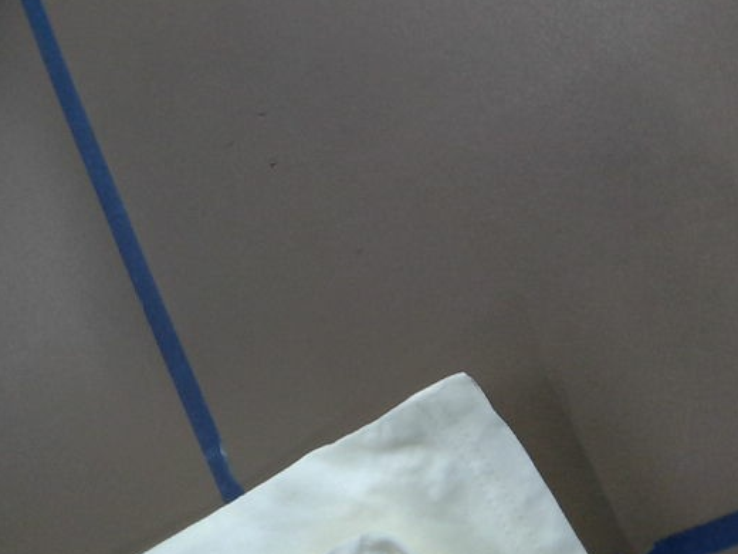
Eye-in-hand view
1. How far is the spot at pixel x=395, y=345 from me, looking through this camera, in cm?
24.8 cm or so.
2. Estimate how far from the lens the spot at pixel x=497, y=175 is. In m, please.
Maybe 0.237 m.
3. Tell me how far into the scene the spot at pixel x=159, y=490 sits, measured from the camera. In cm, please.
The camera is 27.7 cm from the spot at pixel x=159, y=490.
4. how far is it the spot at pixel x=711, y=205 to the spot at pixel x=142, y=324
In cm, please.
~22.5 cm
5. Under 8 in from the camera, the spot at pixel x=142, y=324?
no
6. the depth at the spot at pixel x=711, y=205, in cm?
Looks like 21.5 cm.
